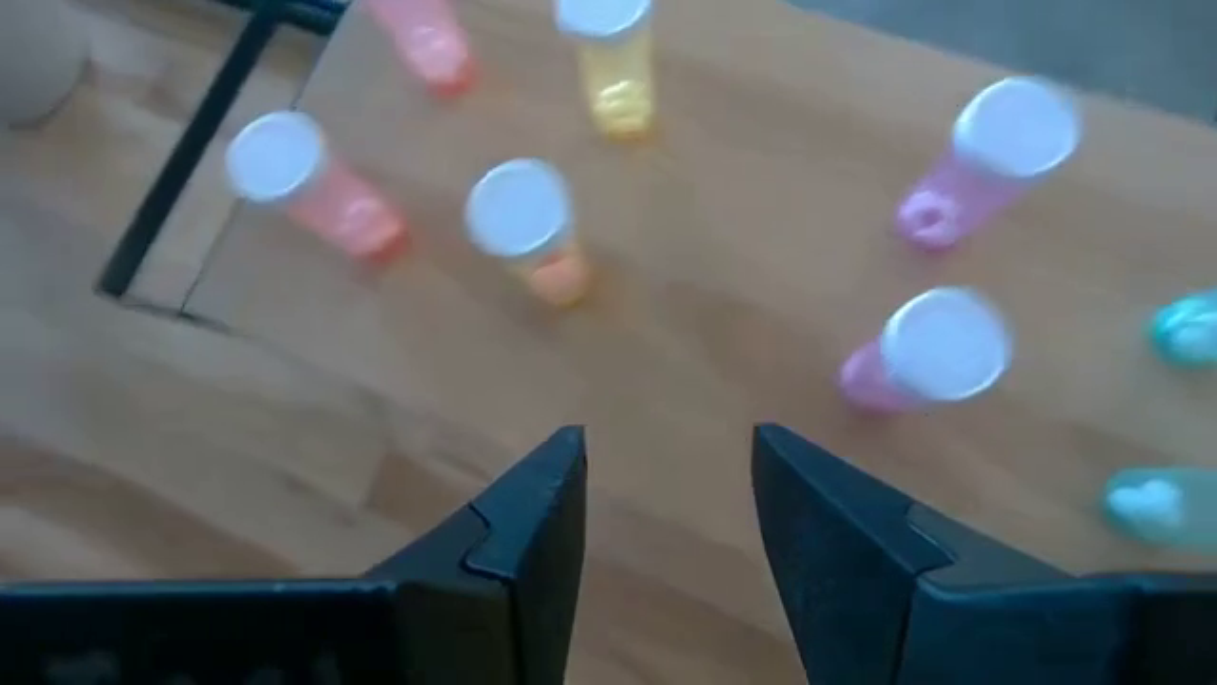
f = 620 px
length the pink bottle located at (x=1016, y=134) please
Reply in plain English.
About 6.3 cm.
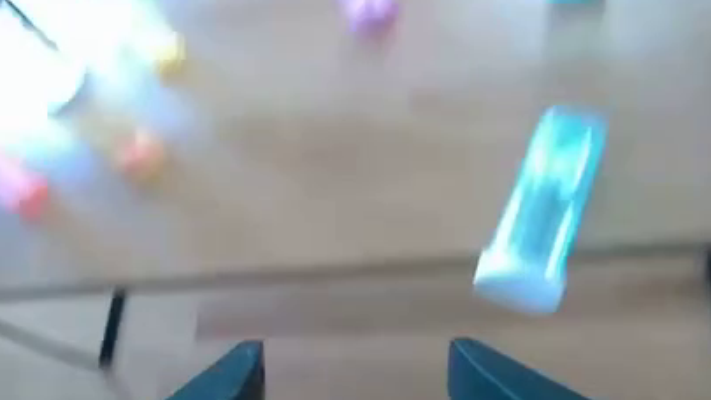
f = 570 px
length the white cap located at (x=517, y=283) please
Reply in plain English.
About 2.7 cm.
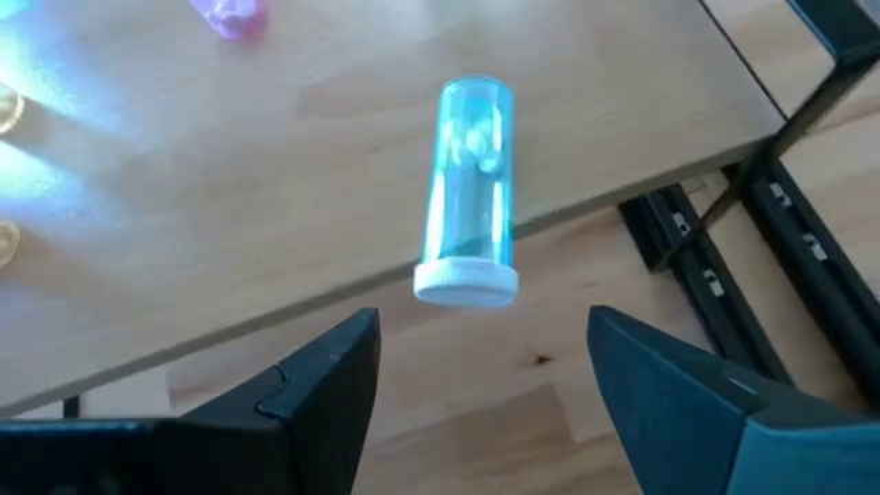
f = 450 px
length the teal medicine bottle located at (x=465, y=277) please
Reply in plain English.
About 6.9 cm.
